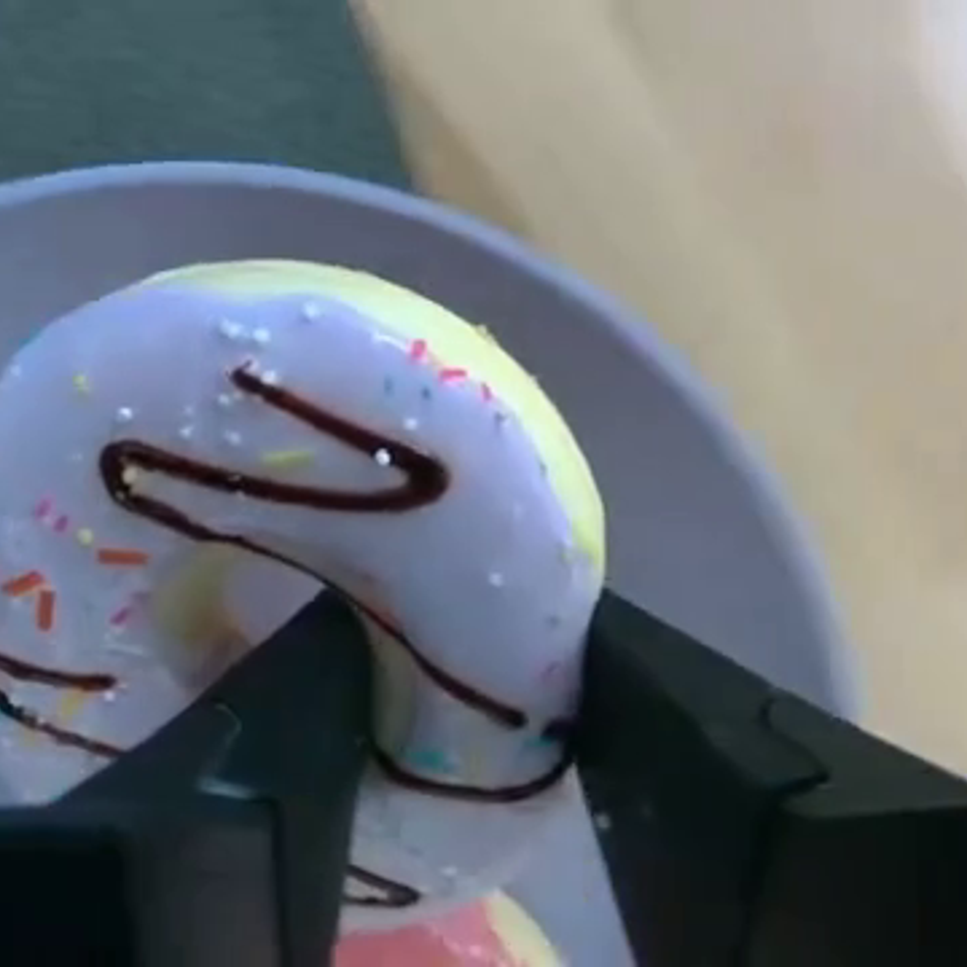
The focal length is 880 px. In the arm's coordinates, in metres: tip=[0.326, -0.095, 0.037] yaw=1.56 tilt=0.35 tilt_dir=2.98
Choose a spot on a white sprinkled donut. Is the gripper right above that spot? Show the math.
White sprinkled donut: pixel (466, 683)
Where the gripper would land: (478, 630)
Offset right in the picture ≈ -0.004 m
Offset up in the picture ≈ -0.001 m
Picture right, in the arm's axes = (cos(yaw), sin(yaw)) = (cos(1.56), sin(1.56)) = (0.011, 1.000)
Picture up, in the arm's axes = (-sin(yaw), cos(yaw)) = (-1.000, 0.011)
Move = offset right × picture right + offset up × picture up = -0.004 × (0.011, 1.000) + (-0.001) × (-1.000, 0.011) = (0.001, -0.004) m
Goal = tip + move = (0.326, -0.095) + (0.001, -0.004) = (0.327, -0.099) m
Length of the move = √(0.001² + (-0.004)²) = 0.004 m
Lined up (within 0.02 m)? 0.004 < 0.02, so yes
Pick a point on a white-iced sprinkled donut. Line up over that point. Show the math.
White-iced sprinkled donut: pixel (267, 538)
Where the gripper would land: (478, 630)
Offset right in the picture ≈ -0.023 m
Offset up in the picture ≈ 0.014 m
Picture right, in the arm's axes = (cos(yaw), sin(yaw)) = (cos(1.56), sin(1.56)) = (0.011, 1.000)
Picture up, in the arm's axes = (-sin(yaw), cos(yaw)) = (-1.000, 0.011)
Move = offset right × picture right + offset up × picture up = -0.023 × (0.011, 1.000) + 0.014 × (-1.000, 0.011) = (-0.014, -0.023) m
Goal = tip + move = (0.326, -0.095) + (-0.014, -0.023) = (0.312, -0.118) m
Length of the move = √((-0.014)² + (-0.023)²) = 0.027 m
Lined up before moving (within 0.02 m)? 0.027 ≥ 0.02, so no
